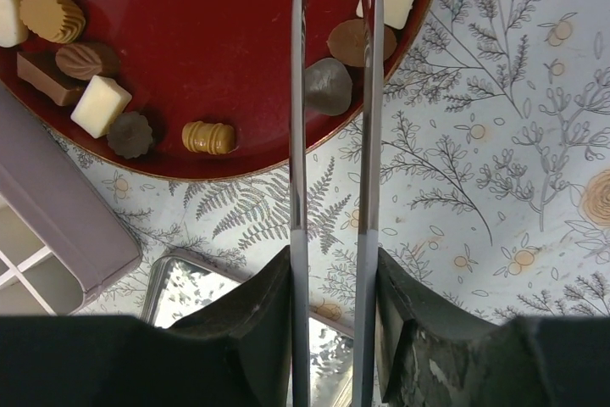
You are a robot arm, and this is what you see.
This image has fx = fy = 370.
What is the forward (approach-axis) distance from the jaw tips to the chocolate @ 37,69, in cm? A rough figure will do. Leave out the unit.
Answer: 13
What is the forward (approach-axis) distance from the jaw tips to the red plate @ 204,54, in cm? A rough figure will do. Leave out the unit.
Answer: 14
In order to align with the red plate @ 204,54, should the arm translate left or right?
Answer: left
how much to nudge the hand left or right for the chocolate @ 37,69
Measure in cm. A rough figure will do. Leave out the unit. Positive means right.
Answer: -19
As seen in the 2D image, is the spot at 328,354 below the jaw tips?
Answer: yes
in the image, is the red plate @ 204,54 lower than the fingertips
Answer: no
